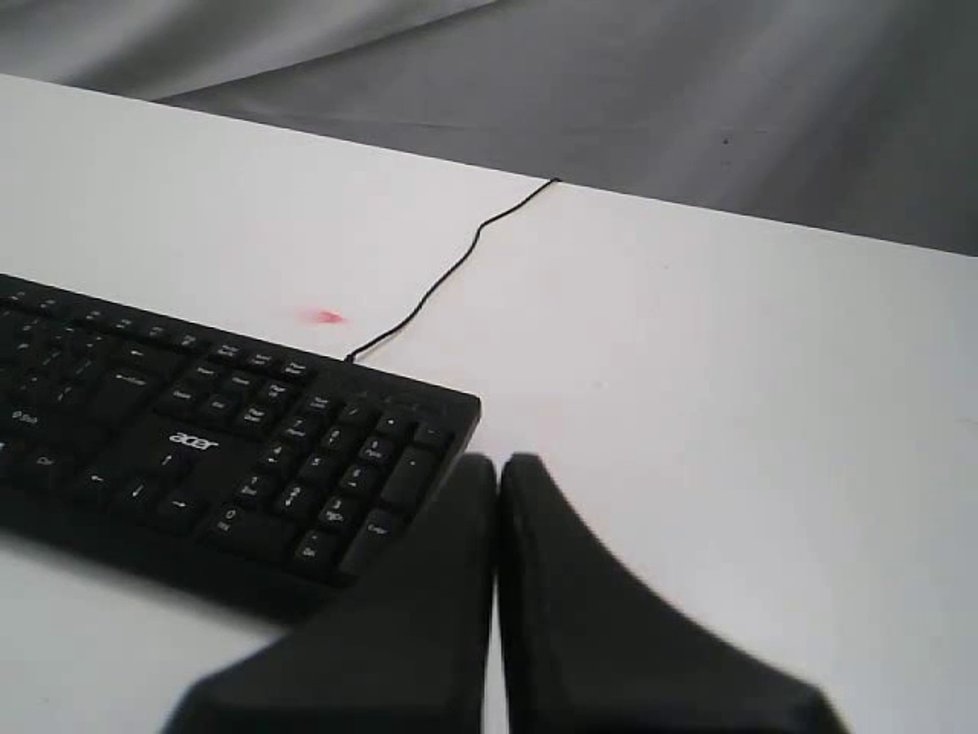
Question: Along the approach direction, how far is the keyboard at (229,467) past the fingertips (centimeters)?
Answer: 19.7

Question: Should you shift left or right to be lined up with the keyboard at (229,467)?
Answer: left

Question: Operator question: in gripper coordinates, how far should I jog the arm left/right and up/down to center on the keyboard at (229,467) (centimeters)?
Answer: left 11.5; down 10.0

